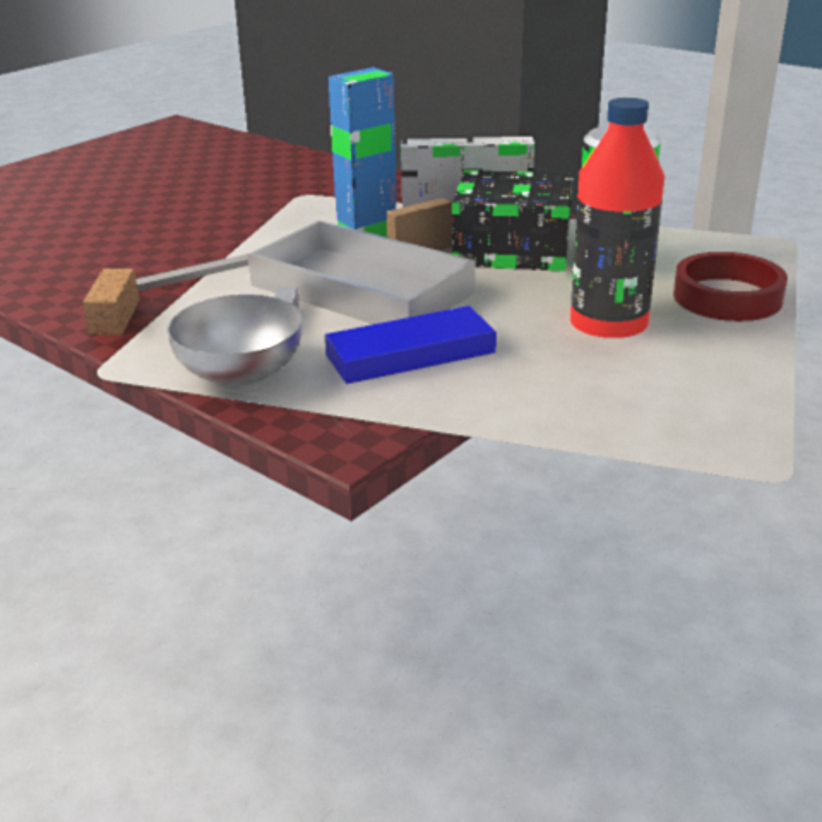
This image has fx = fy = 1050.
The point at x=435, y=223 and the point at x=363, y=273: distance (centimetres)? about 9.2cm
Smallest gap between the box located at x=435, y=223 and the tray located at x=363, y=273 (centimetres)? about 1.7cm
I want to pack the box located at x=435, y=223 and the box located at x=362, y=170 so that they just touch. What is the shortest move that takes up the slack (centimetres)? about 3.1cm
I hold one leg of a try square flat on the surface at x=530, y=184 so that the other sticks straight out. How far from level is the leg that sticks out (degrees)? about 90 deg
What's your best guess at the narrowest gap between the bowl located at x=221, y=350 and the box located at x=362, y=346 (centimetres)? about 2.2cm
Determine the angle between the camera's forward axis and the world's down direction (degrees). about 58 deg
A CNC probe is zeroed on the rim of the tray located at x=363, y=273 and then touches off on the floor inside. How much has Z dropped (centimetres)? about 2.7cm
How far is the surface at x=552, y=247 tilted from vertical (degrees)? about 0 deg
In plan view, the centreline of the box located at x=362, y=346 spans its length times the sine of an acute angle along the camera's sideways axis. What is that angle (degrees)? about 69 deg
